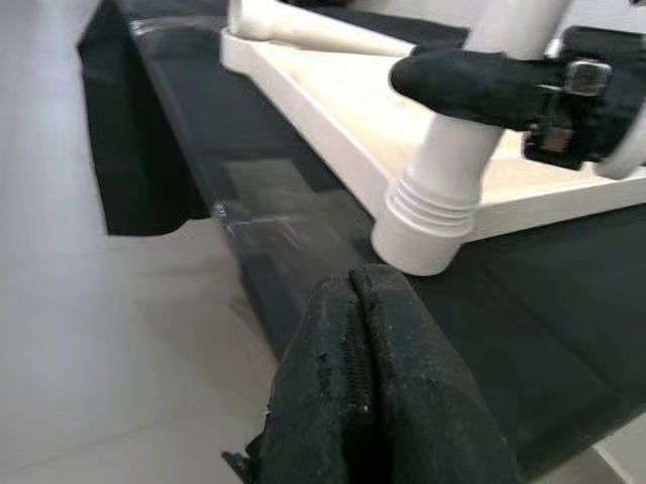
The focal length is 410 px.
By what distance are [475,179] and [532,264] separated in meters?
0.104

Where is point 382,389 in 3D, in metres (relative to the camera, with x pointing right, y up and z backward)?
(0.008, -0.023, -0.062)

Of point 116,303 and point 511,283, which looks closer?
point 511,283

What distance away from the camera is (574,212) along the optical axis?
1.113ft

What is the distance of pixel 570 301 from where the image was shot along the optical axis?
26.3cm

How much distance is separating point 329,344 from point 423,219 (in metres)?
0.174

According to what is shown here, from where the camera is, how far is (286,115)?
0.382 meters

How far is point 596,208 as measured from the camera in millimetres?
354

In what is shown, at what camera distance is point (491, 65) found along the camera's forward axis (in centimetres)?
17.7

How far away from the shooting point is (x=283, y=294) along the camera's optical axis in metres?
0.219

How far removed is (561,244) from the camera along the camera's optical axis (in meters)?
0.313

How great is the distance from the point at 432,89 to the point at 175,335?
0.873m

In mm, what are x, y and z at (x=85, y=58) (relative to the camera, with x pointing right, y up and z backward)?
(-424, 318, -708)

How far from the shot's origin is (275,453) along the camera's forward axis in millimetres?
58

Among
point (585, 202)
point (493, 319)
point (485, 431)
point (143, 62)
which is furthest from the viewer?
point (143, 62)

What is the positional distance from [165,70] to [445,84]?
0.337 m

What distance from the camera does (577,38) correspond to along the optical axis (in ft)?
0.544

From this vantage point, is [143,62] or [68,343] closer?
[143,62]

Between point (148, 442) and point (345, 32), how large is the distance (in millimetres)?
773

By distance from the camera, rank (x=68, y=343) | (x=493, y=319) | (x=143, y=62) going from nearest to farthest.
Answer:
(x=493, y=319), (x=143, y=62), (x=68, y=343)

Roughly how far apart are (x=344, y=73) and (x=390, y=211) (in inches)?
9.41

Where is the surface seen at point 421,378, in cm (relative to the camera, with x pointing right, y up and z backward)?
(1.4, -2.1, -6.1)

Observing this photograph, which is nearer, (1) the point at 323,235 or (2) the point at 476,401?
(2) the point at 476,401
